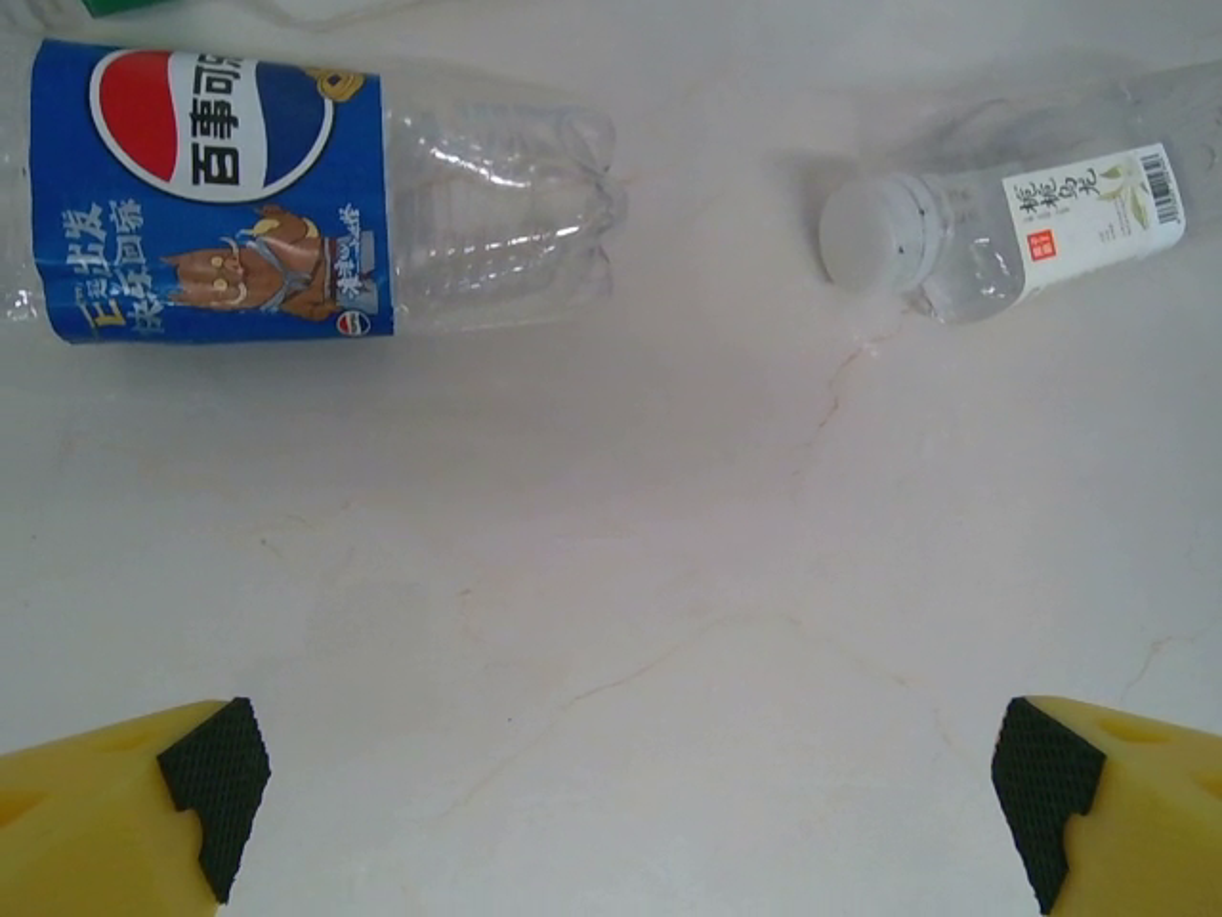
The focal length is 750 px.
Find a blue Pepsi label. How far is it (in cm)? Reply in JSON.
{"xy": [325, 201], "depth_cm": 17.9}
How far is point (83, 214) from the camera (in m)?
0.165
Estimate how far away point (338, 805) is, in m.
0.196
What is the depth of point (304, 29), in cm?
23.5
